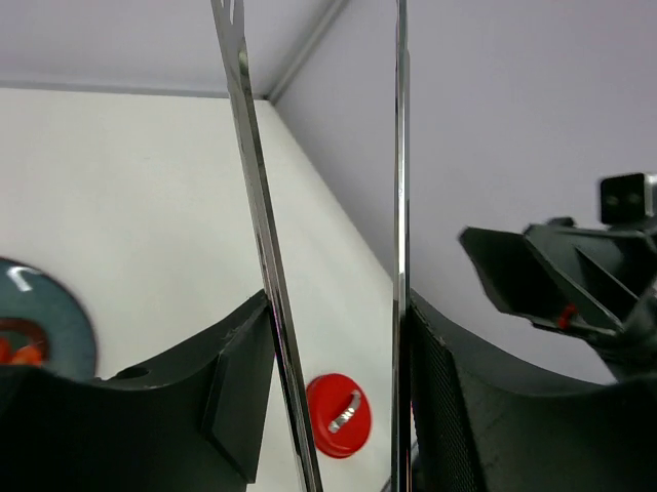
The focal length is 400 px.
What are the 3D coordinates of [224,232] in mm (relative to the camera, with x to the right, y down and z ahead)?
(-165, -22, 605)

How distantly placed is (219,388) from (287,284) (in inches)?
21.72

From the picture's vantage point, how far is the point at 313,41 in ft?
2.638

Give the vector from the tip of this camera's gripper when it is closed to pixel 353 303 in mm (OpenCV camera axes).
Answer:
(34, 80, 550)

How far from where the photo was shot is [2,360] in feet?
1.109

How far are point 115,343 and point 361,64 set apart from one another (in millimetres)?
644

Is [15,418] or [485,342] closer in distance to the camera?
[15,418]

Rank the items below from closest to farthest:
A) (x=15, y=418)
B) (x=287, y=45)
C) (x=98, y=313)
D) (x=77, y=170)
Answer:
(x=15, y=418) < (x=98, y=313) < (x=77, y=170) < (x=287, y=45)

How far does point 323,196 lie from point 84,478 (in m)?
0.781

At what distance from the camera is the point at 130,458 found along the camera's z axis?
5.4cm

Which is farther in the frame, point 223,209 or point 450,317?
point 450,317

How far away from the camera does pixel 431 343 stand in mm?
97

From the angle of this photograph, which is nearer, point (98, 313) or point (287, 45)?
point (98, 313)

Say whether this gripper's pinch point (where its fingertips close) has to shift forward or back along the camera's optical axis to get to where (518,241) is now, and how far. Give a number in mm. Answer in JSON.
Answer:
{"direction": "forward", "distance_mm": 160}

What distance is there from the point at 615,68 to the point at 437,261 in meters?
0.415

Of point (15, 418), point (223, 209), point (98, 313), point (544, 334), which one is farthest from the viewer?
point (544, 334)

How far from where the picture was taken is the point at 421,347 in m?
0.109

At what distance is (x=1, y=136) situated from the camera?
1.549 ft

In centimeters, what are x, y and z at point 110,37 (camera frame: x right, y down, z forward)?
(-30.8, -28.9, 54.7)

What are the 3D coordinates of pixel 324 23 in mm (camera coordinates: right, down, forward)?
(-17, -436, 776)

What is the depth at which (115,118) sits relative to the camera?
0.592 metres

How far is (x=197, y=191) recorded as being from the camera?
0.615 metres

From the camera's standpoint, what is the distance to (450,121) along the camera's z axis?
0.711m

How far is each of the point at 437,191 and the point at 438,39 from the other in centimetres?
26.3

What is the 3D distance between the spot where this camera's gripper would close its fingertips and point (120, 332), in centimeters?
38.0

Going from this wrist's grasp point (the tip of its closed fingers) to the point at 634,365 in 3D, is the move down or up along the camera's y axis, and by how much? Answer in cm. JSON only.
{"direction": "down", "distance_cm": 6.8}

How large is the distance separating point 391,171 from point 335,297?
289 mm
